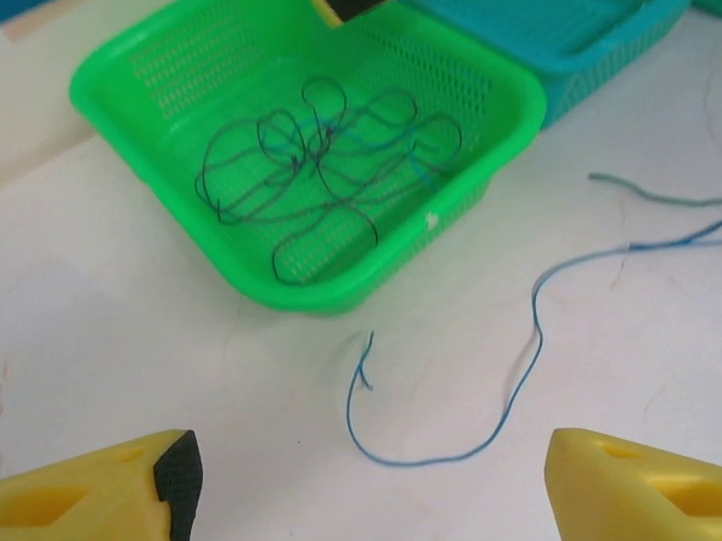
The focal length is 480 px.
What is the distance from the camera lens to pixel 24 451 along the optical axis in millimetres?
356

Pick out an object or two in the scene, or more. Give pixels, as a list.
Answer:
- long blue strand [540,337]

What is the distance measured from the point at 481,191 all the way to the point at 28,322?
1.328 feet

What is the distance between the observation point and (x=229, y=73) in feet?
1.710

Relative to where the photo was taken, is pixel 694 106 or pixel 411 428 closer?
pixel 411 428

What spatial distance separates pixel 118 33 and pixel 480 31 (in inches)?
13.20

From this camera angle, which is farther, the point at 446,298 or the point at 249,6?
the point at 249,6

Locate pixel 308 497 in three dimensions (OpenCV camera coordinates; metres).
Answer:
(-0.035, 0.149, 0.311)

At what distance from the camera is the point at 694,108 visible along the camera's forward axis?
43.0 centimetres

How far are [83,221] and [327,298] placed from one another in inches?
12.77

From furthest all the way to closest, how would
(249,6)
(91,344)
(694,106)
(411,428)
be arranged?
(249,6) → (694,106) → (91,344) → (411,428)

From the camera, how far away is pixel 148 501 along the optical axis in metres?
0.075

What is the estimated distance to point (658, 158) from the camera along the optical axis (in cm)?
40.8

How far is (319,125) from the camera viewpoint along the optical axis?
1.568ft

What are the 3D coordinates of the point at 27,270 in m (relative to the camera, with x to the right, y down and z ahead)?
(-0.314, 0.000, 0.447)

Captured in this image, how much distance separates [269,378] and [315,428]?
0.174 feet

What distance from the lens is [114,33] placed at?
491 mm

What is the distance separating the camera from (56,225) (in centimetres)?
47.2
